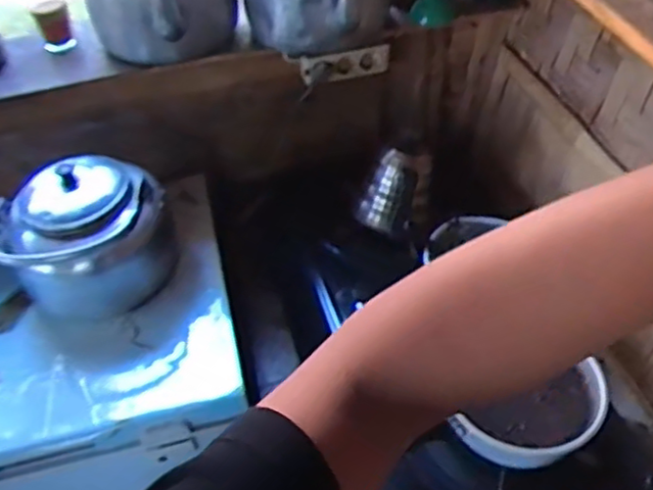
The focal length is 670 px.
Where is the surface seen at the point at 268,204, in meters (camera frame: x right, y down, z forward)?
(-0.118, -0.083, 1.359)

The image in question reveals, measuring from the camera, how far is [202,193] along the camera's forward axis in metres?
1.316

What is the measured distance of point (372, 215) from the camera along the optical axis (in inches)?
44.38

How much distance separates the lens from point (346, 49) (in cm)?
114.0

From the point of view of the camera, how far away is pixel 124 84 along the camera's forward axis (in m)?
1.092

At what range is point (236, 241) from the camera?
4.501ft

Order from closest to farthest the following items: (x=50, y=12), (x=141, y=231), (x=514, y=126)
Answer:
(x=141, y=231) → (x=50, y=12) → (x=514, y=126)

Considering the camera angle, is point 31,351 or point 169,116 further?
point 169,116

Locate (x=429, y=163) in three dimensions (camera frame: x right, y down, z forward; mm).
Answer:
(171, -136, 1118)

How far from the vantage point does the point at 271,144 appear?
4.275 feet

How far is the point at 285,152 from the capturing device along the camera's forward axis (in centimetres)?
131.6

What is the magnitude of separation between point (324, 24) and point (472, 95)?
0.420m

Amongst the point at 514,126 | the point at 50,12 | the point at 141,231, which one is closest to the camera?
the point at 141,231

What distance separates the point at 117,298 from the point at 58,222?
0.475ft

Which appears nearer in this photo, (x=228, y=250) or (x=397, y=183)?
(x=397, y=183)

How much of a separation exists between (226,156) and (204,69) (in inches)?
7.90

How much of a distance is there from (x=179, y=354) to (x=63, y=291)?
0.235m

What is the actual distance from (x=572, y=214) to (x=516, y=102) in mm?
1051

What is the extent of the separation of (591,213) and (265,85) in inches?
39.87

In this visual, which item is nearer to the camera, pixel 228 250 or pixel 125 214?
pixel 125 214

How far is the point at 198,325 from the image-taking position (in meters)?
1.146

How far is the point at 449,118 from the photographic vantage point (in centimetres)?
137.1

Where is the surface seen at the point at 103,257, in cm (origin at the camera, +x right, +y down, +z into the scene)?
(-32.8, 1.8, 97.5)
